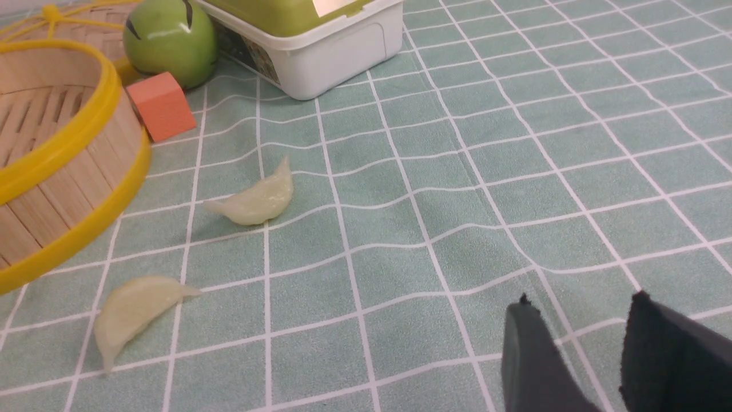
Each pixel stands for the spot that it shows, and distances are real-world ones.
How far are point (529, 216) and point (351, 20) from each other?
0.674 ft

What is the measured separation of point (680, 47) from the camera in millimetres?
412

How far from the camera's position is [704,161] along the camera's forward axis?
1.042 feet

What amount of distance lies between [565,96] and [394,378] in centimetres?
25.6

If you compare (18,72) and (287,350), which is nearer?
(287,350)

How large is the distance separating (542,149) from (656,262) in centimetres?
10.9

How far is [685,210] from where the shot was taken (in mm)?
291

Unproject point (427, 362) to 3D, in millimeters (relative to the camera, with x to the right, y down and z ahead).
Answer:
(24, 68, 241)

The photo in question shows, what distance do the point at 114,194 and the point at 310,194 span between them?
5.03 inches

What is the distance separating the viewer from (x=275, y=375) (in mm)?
247

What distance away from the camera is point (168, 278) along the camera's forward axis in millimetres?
276

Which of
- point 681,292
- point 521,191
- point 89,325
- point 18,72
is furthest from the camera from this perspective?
point 18,72

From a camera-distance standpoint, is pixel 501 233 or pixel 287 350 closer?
pixel 287 350

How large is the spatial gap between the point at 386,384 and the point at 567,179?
17.3cm

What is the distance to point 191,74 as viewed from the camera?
437 mm

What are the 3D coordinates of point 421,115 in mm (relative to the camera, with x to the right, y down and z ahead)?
(33, -75, 391)

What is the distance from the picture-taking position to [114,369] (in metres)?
0.261

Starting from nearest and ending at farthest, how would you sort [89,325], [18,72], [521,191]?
1. [89,325]
2. [521,191]
3. [18,72]

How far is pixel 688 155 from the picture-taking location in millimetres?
323

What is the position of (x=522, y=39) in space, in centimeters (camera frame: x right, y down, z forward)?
(12.8, -15.4, 45.6)

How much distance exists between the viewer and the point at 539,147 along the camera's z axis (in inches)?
13.68

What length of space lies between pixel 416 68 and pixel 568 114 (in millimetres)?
137
